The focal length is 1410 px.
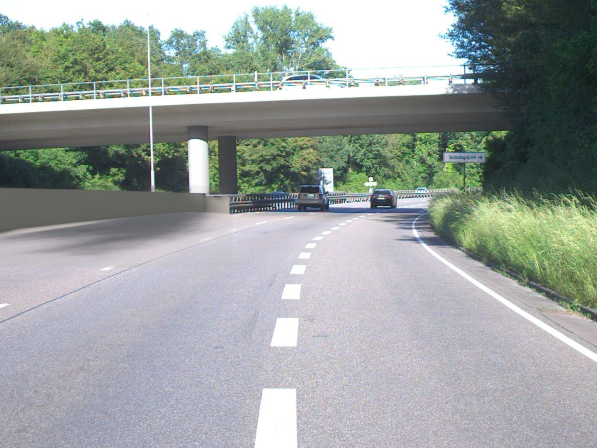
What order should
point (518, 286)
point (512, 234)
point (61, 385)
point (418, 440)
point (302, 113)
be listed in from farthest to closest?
point (302, 113) > point (512, 234) > point (518, 286) > point (61, 385) > point (418, 440)

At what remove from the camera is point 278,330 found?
1500 centimetres

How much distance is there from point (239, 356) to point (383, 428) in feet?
12.7

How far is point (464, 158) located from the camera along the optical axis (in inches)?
2634

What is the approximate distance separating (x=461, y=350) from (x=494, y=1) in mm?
41123

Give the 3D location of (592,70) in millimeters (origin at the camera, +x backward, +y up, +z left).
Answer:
(-39087, 4251, -8176)

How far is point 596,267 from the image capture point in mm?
18231

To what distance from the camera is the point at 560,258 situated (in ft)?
70.9

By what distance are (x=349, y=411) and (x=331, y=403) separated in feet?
1.57

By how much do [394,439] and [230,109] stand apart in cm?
7192

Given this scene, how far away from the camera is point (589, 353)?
13356mm

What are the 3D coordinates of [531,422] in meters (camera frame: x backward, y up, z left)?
(-9.28, -1.30, -1.53)

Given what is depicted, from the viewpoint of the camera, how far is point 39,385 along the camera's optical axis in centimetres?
1079

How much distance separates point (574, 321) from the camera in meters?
16.5

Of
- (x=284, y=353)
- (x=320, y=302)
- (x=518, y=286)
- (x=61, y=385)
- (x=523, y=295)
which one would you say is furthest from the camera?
(x=518, y=286)

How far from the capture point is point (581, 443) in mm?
8596

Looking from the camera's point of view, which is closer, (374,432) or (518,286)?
(374,432)

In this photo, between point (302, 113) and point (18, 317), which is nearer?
point (18, 317)

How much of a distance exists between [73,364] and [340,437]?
4121mm

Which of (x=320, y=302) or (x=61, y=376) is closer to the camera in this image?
(x=61, y=376)

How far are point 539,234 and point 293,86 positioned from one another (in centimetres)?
5234

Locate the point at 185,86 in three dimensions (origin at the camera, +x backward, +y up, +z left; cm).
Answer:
(-7983, 773, 638)

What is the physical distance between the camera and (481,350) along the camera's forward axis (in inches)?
525
